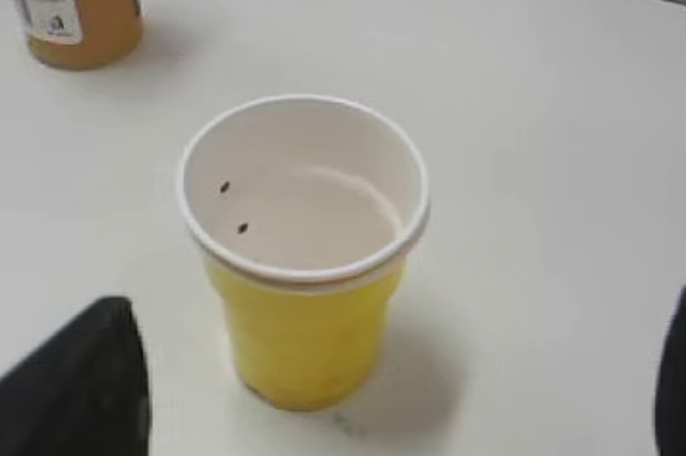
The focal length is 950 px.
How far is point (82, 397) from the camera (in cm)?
9.6
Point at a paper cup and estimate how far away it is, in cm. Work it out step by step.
Location: (302, 186)
Opposite edges: (272, 99), (368, 375)
Apparent span = √((368 − 272)² + (375 − 99)²) = 292 px
Real span ≈ 9.4 cm
Depth = focal length × real span / apparent span = 950 × 9.4 / 292 = 30.6 cm
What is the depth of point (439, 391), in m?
0.315
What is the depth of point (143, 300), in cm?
33.0
